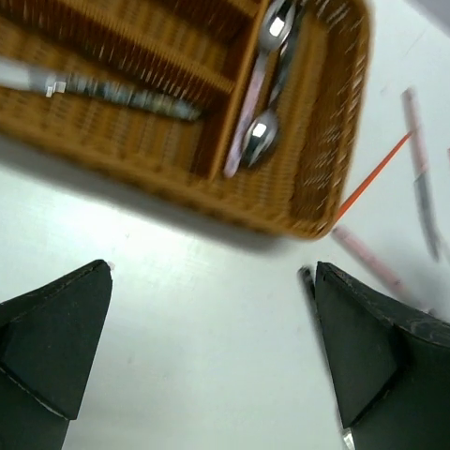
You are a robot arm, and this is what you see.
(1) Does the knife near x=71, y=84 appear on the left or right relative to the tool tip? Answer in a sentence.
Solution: From the hand's current position, the knife near x=71, y=84 is to the left.
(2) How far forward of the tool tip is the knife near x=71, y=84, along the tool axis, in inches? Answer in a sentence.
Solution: Moving straight along its axis, the tool tip reaches the level of the knife near x=71, y=84 after 8 in.
